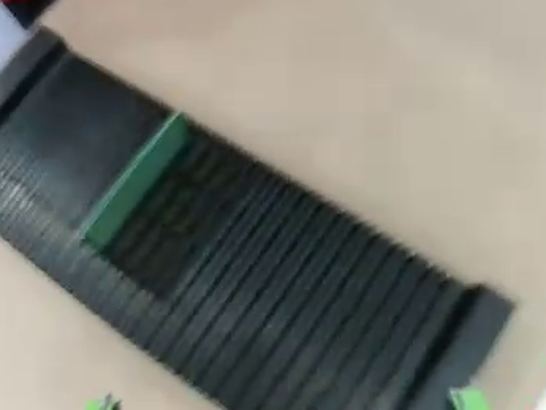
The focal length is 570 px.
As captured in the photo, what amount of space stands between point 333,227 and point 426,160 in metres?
0.11

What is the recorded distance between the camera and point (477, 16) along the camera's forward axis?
20.75 inches

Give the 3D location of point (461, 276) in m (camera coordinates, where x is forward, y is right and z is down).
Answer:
(0.431, 0.148, 0.055)

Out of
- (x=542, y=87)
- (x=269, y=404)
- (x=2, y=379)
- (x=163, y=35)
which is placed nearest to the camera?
(x=269, y=404)

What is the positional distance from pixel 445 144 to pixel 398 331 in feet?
0.57

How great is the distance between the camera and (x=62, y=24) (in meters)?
0.56

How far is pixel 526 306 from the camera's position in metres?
0.42

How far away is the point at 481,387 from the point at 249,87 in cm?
32.2

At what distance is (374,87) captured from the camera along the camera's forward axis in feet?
1.65

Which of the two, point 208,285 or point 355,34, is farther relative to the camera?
point 355,34

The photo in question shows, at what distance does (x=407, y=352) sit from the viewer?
1.276 feet

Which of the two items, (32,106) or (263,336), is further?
(32,106)

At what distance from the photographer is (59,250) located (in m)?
0.45

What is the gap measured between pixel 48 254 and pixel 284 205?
19.8cm

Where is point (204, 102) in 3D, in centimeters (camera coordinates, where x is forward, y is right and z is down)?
(51.0, -6.1, -9.3)

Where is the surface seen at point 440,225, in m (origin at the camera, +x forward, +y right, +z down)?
(0.449, 0.135, 0.016)

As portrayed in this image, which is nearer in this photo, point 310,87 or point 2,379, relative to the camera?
point 2,379

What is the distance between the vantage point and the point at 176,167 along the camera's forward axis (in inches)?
18.24

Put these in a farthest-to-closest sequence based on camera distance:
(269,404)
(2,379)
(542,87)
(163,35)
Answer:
(163,35) > (542,87) > (2,379) > (269,404)

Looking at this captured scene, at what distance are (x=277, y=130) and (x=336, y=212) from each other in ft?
0.33

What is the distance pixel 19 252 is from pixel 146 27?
25.1 cm

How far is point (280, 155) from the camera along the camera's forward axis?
0.48 metres

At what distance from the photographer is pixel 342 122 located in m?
0.49
